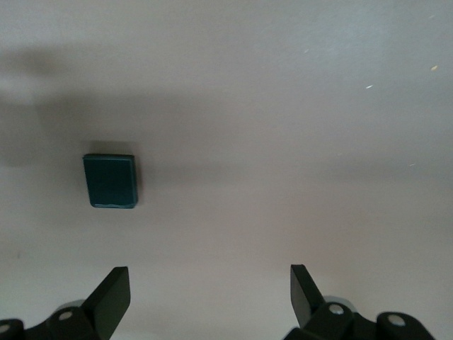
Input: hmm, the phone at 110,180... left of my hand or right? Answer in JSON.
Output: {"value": "left"}
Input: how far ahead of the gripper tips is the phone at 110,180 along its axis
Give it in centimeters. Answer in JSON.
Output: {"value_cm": 24.1}
